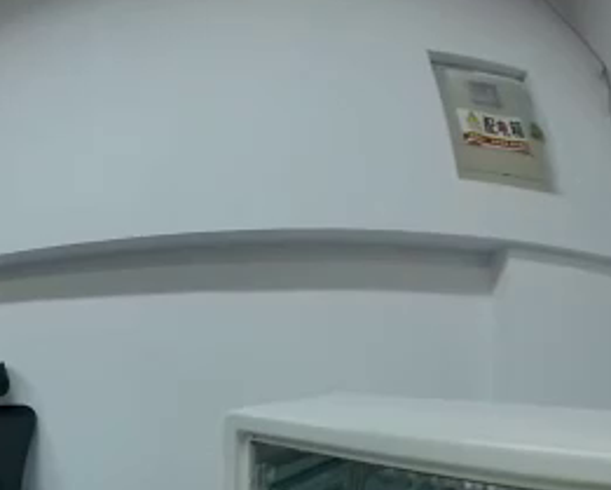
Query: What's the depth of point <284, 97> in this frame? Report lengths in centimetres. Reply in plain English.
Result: Point <284, 97> appears at a camera distance of 130.6 centimetres.
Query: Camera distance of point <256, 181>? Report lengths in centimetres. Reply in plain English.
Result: From where the picture was taken, point <256, 181> is about 118.9 centimetres away.
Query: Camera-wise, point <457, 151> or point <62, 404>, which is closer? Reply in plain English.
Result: Between point <457, 151> and point <62, 404>, the lens is nearest to point <62, 404>.
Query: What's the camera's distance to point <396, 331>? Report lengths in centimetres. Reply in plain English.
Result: From where the picture was taken, point <396, 331> is about 125.2 centimetres away.
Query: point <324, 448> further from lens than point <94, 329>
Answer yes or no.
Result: no
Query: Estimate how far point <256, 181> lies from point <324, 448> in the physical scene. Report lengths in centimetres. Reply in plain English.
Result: The real-world distance between point <324, 448> and point <256, 181> is approximately 101.8 centimetres.
